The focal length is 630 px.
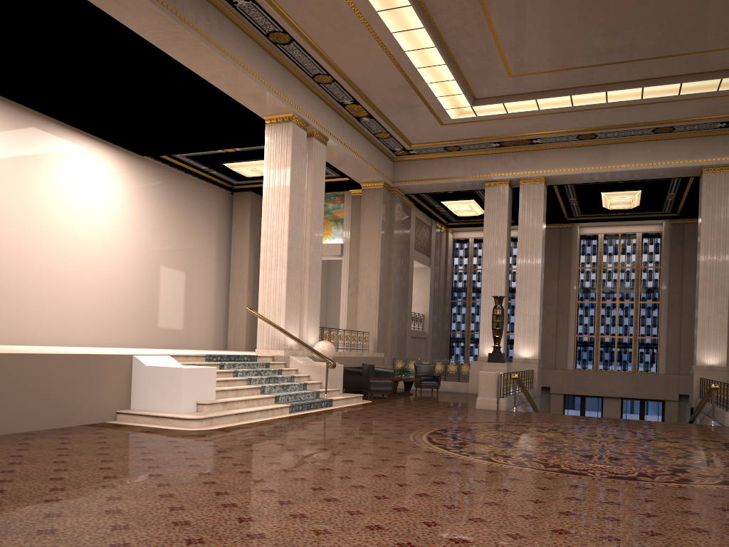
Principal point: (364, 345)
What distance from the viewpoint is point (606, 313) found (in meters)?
24.3

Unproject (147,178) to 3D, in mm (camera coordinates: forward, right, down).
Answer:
(17781, -6166, -4735)

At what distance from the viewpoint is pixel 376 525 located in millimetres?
4178

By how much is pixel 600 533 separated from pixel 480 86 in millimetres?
12833

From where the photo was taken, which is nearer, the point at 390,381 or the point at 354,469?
the point at 354,469

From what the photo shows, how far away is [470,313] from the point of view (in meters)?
26.3

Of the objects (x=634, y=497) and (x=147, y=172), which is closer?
(x=634, y=497)

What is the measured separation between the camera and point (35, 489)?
4818mm

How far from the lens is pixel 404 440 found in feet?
27.0

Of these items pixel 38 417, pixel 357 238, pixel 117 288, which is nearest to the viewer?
pixel 38 417

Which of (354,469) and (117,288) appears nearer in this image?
(354,469)

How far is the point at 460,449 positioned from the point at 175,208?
14.2 metres

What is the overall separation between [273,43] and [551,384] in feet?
54.0

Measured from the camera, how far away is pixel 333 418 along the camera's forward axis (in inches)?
414

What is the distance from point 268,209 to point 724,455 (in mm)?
10172

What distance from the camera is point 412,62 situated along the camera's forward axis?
13.3m

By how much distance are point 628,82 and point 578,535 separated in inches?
518

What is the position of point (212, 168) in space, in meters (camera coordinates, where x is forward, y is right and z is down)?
(19.08, -4.62, -5.39)

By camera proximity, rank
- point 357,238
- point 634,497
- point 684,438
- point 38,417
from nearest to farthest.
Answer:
point 634,497 < point 38,417 < point 684,438 < point 357,238

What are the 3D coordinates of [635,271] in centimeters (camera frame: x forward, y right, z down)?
(2396, 1035, -285)

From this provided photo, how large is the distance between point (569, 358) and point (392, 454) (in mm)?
18803

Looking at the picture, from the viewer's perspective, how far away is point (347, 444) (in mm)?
7683

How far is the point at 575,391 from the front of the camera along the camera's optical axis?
23.7m
